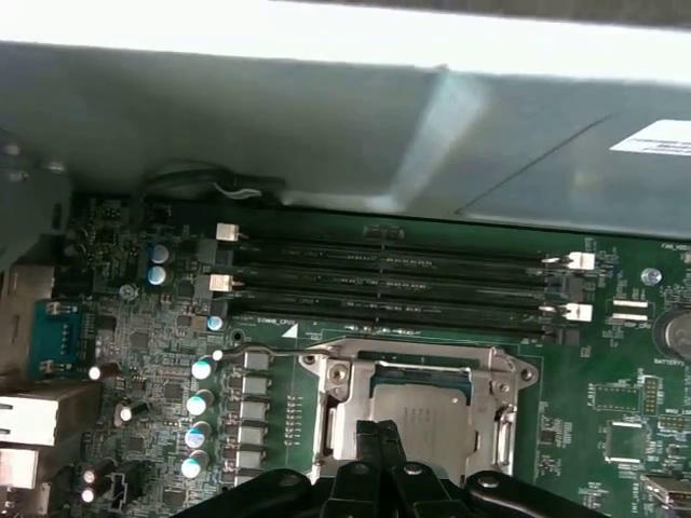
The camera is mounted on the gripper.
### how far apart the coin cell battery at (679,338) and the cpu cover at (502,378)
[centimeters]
7.8 centimetres.

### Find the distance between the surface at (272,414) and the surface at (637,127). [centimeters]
16.3 centimetres.

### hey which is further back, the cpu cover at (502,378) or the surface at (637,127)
The cpu cover at (502,378).

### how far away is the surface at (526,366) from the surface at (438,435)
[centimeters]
4.8 centimetres.

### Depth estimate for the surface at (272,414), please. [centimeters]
18.4 centimetres.

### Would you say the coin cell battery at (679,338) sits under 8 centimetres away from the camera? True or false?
False.

